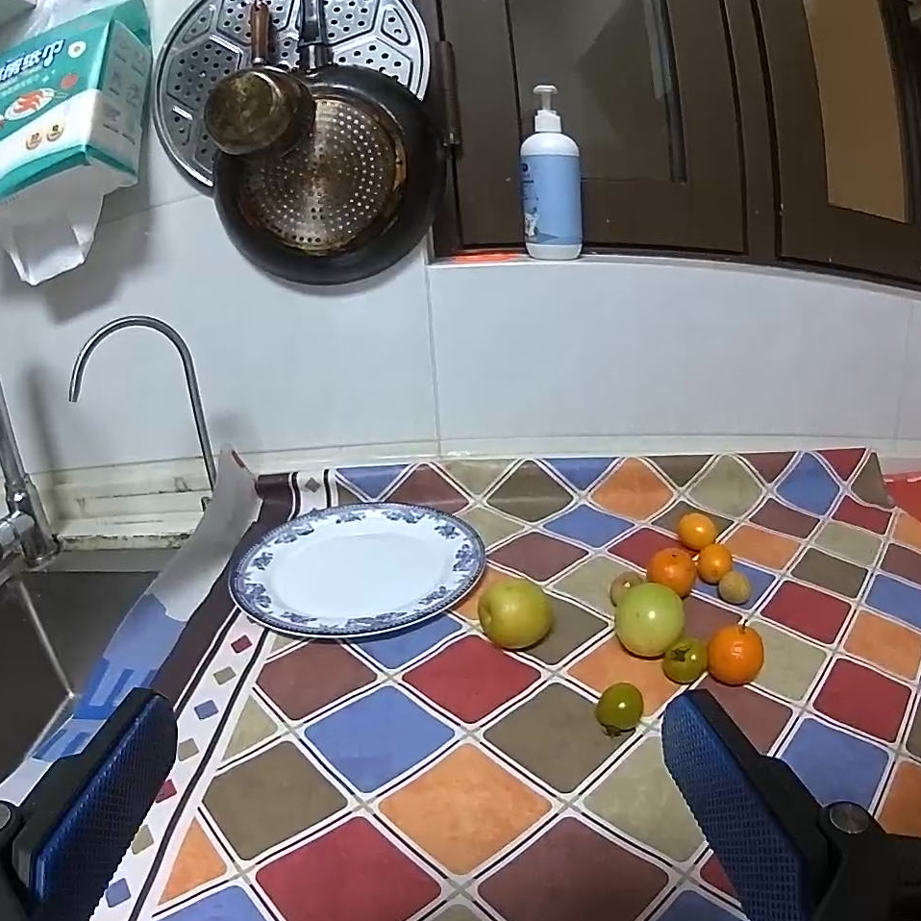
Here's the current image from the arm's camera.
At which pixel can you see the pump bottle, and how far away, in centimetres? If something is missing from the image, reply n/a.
(550, 180), 49.6 cm

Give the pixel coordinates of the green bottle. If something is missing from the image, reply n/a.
n/a

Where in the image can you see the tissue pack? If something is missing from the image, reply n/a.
(40, 123)

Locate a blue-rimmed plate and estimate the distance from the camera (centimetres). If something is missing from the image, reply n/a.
(272, 565), 51.7 cm

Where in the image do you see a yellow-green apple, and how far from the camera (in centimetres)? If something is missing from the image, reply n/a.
(516, 612), 38.3 cm

